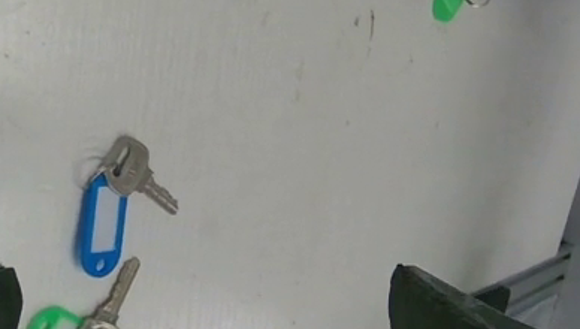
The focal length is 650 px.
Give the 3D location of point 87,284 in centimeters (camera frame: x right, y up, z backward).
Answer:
(-9.6, -5.7, -29.6)

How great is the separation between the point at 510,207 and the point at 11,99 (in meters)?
0.548

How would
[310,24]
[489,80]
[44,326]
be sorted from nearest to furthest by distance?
[44,326] → [310,24] → [489,80]

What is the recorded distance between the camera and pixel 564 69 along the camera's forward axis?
0.690 m

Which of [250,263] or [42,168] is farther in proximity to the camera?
[250,263]

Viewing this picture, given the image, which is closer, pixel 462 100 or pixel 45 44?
pixel 45 44

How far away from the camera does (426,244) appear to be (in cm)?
55.9

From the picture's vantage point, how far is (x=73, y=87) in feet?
0.881

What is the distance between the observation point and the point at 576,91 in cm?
73.5

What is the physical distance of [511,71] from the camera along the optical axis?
59.9 centimetres

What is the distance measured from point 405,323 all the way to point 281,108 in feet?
0.816

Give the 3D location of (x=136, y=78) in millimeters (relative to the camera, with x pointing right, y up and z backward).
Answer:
(-71, 39, -293)

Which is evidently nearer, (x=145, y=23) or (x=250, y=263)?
(x=145, y=23)

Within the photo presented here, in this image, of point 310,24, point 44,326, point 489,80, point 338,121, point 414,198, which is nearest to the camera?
point 44,326

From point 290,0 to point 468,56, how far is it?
22.1 centimetres

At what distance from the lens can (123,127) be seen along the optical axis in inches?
11.57

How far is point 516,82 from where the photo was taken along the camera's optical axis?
613 millimetres

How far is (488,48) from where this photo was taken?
555mm

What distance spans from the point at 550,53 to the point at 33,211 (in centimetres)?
54.3

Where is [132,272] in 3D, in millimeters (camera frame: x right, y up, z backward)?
(-78, -54, -313)

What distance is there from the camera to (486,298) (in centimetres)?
68.5

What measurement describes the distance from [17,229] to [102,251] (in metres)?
0.045

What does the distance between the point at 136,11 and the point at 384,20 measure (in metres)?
0.198
